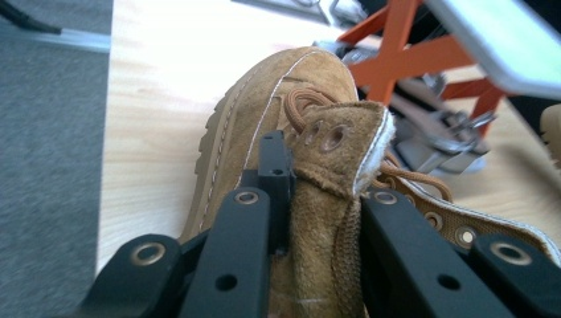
[request] How far does the camera sit from the point at [76, 304]?
[reply] 66.8 cm
[request] Which is closer to where the photo was taken from, the point at [78, 220] or the point at [52, 76]?
[reply] The point at [78, 220]
[request] I'm wondering how far the point at [52, 76] is from the point at [443, 129].
[reply] 114.0 cm
[request] How far is the point at [443, 129] from where the picture was taken?
[reply] 35.6 cm
